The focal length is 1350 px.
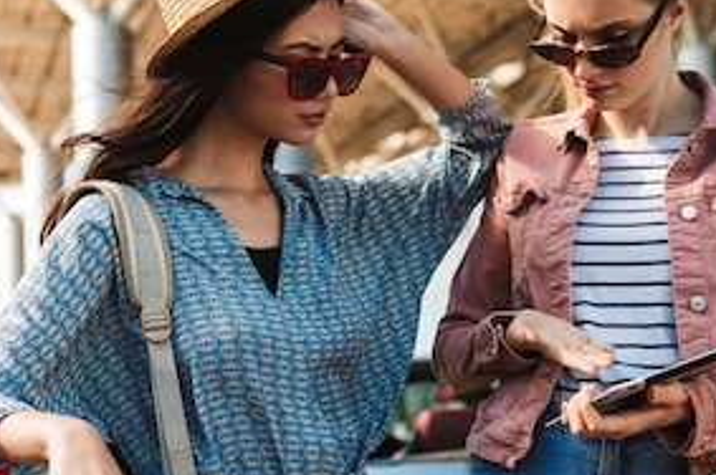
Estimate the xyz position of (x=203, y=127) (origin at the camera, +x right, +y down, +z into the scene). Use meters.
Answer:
(-0.24, -0.17, 2.11)

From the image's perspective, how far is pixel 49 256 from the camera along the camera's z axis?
185 cm

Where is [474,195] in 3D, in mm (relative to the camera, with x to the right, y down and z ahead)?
(203, -72, 2350)

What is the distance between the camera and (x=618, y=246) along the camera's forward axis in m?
2.11

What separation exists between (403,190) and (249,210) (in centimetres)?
31

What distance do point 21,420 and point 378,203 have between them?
0.75 m

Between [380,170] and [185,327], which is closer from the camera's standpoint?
[185,327]

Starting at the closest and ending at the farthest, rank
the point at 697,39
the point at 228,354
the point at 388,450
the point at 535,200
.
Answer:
the point at 228,354 → the point at 535,200 → the point at 388,450 → the point at 697,39

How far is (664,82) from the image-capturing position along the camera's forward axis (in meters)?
2.22

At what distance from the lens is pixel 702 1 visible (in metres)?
29.7

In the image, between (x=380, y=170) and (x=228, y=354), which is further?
(x=380, y=170)

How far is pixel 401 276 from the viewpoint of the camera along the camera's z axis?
2158 mm

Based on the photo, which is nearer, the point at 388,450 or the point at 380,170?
the point at 380,170

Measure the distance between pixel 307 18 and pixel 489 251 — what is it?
532mm

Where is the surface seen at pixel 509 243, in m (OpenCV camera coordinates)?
(0.25, 0.01, 2.26)

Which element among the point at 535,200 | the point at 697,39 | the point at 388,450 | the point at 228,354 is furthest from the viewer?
the point at 697,39

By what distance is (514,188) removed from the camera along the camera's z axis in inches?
87.9

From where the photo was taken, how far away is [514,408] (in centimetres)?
213

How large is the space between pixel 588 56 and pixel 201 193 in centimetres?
64

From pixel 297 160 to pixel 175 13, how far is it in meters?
8.09

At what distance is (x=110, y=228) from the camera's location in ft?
6.15

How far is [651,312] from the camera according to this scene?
6.78 ft

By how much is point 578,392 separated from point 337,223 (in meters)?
0.46
